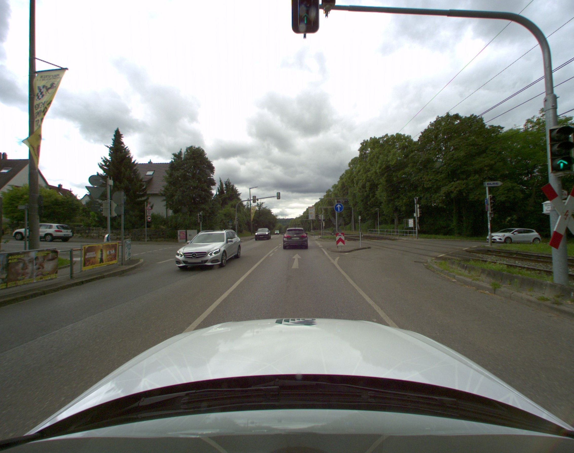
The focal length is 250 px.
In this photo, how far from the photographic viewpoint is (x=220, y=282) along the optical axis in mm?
7008

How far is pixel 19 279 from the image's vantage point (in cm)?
656

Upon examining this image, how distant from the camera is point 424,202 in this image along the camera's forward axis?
28.2m

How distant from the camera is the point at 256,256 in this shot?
511 inches

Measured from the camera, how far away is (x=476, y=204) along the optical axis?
27.6m

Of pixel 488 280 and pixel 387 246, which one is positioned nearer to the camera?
pixel 488 280

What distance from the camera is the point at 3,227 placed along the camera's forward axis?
12.4 m

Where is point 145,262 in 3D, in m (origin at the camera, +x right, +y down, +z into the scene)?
(-6.93, 1.75, 12.16)

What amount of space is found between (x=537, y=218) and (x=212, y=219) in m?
38.6

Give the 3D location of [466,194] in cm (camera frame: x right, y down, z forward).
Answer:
(1792, -315, 2413)

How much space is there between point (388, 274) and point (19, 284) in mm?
10108

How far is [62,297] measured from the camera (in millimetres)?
6304

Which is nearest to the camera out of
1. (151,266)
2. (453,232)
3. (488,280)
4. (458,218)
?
(488,280)

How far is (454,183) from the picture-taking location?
24772 mm

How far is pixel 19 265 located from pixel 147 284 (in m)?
3.00

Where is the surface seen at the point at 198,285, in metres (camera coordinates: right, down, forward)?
(-2.42, 1.60, 6.82)

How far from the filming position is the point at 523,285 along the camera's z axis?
5.13 m

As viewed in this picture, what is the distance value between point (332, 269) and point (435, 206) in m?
28.4

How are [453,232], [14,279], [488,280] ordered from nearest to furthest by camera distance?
[488,280]
[14,279]
[453,232]

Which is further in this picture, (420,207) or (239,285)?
(420,207)

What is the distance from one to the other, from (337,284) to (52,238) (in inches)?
1100

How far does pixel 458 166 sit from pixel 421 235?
8.22m
